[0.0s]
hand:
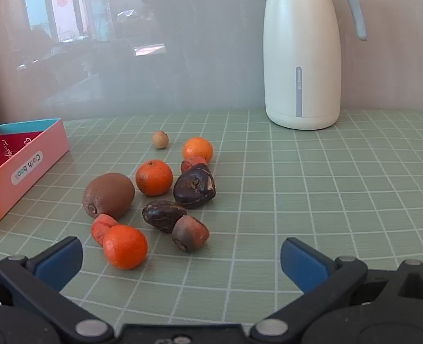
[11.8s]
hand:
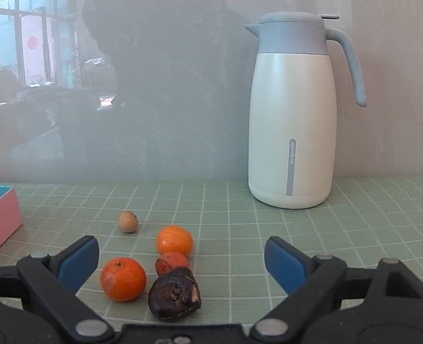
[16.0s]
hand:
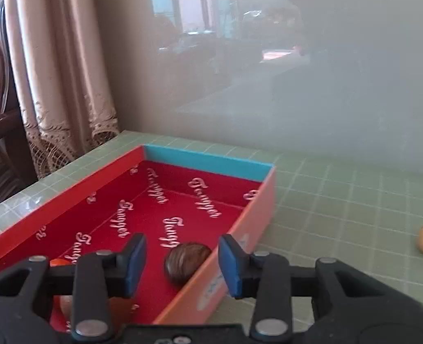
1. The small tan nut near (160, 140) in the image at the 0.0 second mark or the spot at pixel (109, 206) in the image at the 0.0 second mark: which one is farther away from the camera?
The small tan nut near (160, 140) in the image at the 0.0 second mark.
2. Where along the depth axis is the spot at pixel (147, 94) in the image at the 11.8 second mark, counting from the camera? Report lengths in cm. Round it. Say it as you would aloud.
Fifty centimetres.
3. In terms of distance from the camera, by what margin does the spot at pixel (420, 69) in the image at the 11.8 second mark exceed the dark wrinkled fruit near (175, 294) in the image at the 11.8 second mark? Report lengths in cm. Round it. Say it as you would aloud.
Twenty-one centimetres.
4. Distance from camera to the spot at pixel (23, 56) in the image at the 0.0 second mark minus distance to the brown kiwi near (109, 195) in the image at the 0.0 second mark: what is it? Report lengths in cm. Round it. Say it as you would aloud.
Thirty-one centimetres.
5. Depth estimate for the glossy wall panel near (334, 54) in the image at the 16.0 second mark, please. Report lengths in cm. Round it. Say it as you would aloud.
Thirty-eight centimetres.
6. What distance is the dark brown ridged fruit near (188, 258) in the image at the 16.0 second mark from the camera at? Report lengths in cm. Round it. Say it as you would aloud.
Twenty-three centimetres.
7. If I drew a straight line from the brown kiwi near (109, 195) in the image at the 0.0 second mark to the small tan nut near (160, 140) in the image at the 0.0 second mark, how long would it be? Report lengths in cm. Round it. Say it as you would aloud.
Seventeen centimetres.
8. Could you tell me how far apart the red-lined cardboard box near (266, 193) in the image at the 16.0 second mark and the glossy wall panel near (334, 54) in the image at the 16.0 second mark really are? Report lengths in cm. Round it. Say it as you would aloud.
Twenty-five centimetres.
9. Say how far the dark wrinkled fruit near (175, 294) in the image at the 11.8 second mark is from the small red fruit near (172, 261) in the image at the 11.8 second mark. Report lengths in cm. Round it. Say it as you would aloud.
Four centimetres.
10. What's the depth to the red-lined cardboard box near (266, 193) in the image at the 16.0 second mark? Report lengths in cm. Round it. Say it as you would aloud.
Twenty-seven centimetres.
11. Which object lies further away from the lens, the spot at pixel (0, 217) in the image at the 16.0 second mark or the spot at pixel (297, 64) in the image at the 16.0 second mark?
The spot at pixel (297, 64) in the image at the 16.0 second mark.
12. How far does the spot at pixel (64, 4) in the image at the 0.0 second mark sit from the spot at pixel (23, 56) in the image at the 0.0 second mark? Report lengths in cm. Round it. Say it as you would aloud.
Eighteen centimetres.
